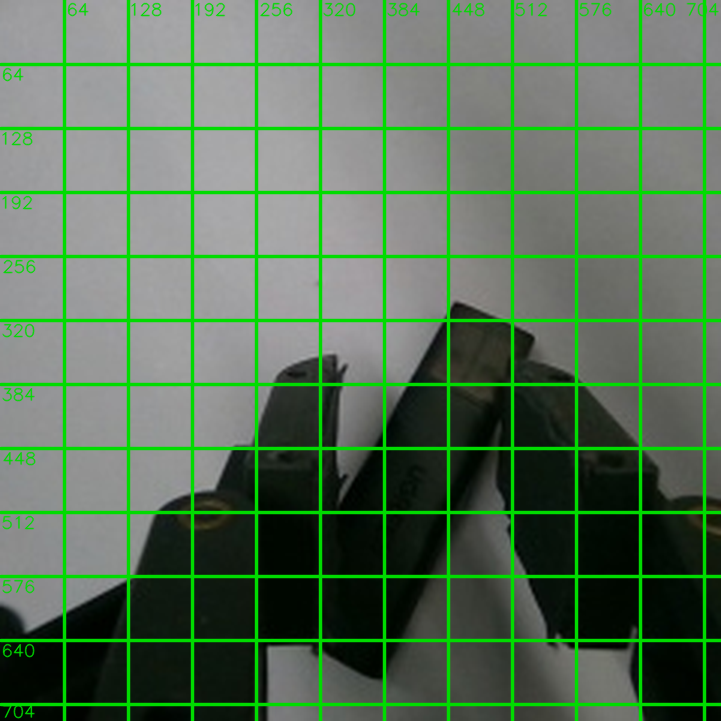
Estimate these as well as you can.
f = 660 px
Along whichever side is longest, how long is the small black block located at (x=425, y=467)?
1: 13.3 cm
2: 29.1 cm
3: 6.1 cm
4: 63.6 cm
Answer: 3
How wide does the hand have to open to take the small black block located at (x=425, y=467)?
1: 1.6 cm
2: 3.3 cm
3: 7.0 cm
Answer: 1
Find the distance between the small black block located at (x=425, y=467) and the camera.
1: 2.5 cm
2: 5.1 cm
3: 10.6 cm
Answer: 3
